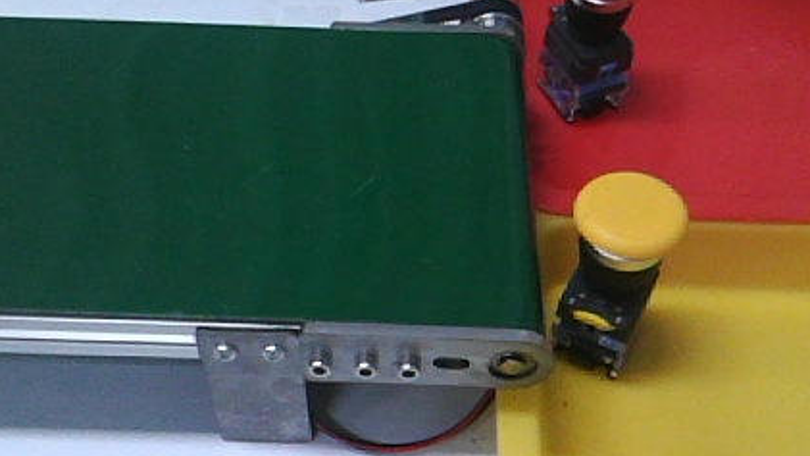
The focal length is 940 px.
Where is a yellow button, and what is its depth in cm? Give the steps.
Location: (630, 212)
Opposite edges: (579, 195), (681, 235)
Size in pixels = √((681 − 579)² + (235 − 195)²) = 110 px
Physical size ≈ 3.6 cm
Depth = focal length × physical size ÷ size in pixels = 940 × 3.6 ÷ 110 = 30.8 cm
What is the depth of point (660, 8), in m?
0.50
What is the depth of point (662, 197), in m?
0.32
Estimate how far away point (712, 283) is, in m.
0.39
